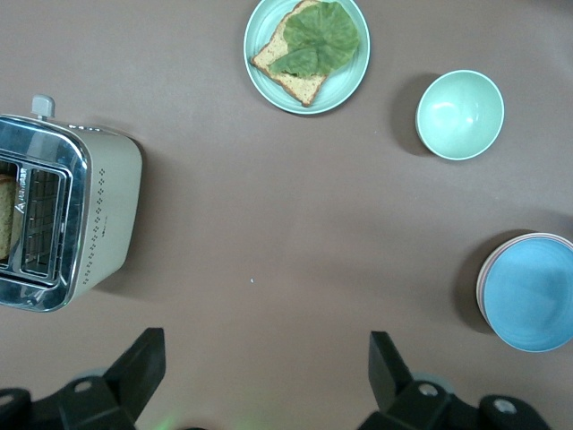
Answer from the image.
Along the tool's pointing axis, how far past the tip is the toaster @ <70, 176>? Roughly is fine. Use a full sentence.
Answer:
The gripper's remaining advance to be level with the toaster @ <70, 176> is 271 millimeters.
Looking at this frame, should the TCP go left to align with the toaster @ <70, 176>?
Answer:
Yep.
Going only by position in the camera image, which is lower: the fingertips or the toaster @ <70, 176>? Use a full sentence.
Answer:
In the camera image, the fingertips appear lower than the toaster @ <70, 176>.
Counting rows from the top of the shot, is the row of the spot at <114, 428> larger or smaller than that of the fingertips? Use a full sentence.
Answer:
The row number is larger for the spot at <114, 428>.
